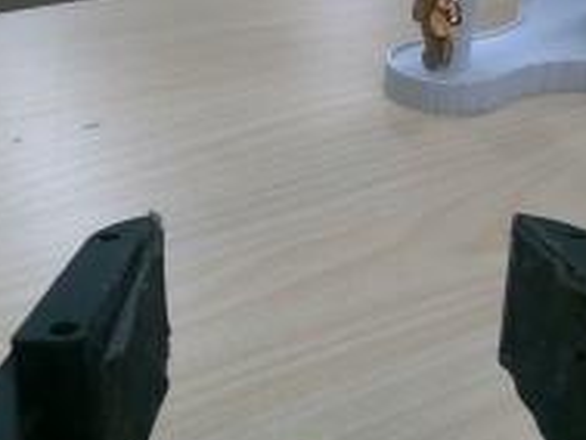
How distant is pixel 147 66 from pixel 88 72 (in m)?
0.031

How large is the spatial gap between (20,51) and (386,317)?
0.292 metres

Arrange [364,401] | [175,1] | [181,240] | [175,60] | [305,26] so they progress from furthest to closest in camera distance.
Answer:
[175,1], [305,26], [175,60], [181,240], [364,401]

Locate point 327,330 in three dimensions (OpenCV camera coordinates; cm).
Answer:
(1.0, 3.1, 19.3)

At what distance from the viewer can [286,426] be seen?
0.542ft

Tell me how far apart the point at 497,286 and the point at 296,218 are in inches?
2.86

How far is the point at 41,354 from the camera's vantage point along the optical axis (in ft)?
0.228

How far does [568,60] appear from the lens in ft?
1.025

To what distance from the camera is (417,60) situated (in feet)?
1.051

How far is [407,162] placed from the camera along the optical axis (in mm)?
270

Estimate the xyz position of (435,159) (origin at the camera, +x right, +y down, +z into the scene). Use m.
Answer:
(0.057, -0.024, 0.271)

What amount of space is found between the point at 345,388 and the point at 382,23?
0.287 meters

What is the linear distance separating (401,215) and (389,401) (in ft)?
0.276

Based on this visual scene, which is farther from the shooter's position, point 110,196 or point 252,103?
point 252,103

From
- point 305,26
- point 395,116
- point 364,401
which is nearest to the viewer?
point 364,401

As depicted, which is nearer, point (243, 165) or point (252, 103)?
point (243, 165)

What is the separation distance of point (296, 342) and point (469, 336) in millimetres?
49

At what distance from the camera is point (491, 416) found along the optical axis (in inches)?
6.55

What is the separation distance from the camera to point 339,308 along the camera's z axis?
20.0 centimetres

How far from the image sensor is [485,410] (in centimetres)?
16.8

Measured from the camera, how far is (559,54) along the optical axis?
319mm

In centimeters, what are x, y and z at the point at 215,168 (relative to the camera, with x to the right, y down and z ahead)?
(-3.1, -2.0, 26.9)
